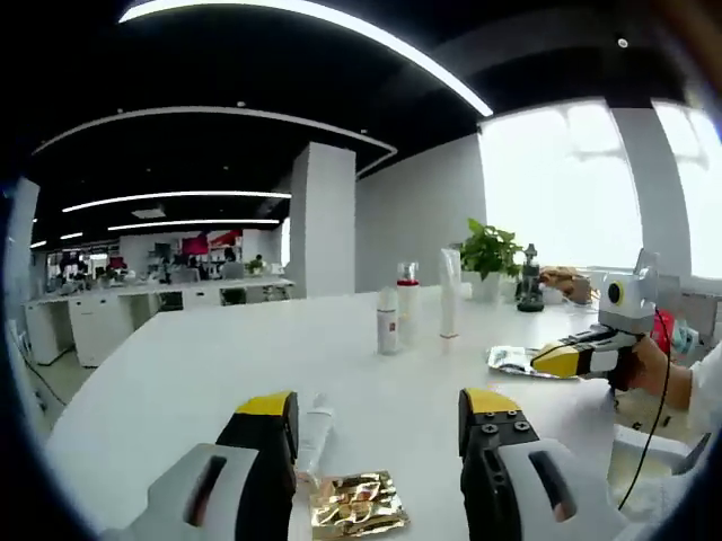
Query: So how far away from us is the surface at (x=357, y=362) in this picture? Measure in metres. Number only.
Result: 0.39
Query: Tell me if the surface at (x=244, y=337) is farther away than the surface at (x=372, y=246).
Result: no
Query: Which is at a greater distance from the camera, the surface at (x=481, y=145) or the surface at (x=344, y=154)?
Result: surface at (x=344, y=154)
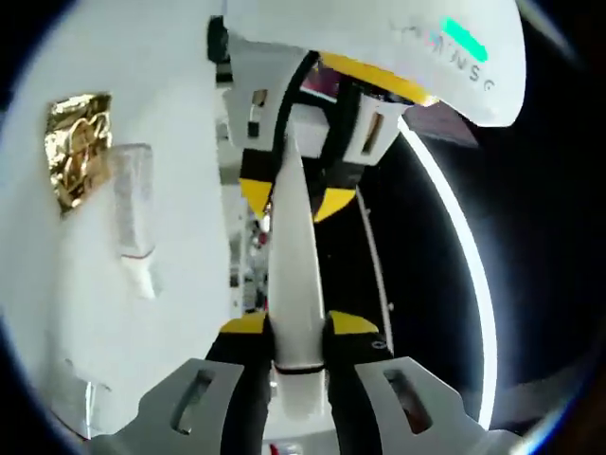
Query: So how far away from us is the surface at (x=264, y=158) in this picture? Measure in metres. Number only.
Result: 0.10
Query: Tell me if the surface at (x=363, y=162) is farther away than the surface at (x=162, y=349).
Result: no
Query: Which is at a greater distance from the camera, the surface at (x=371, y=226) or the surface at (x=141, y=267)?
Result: surface at (x=371, y=226)
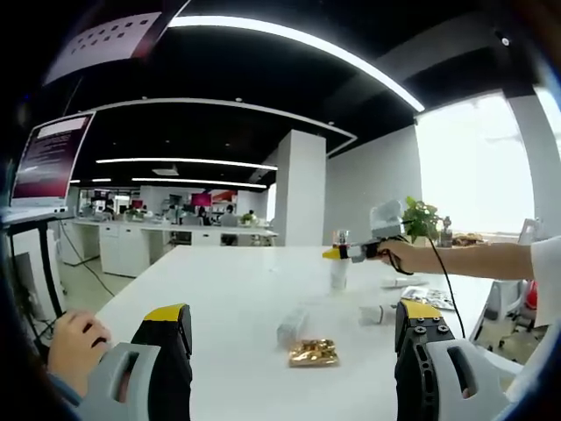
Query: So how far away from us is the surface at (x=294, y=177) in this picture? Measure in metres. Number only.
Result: 3.05
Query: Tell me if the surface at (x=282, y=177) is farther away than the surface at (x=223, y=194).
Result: no
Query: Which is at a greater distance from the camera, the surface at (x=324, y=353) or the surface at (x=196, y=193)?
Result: surface at (x=196, y=193)
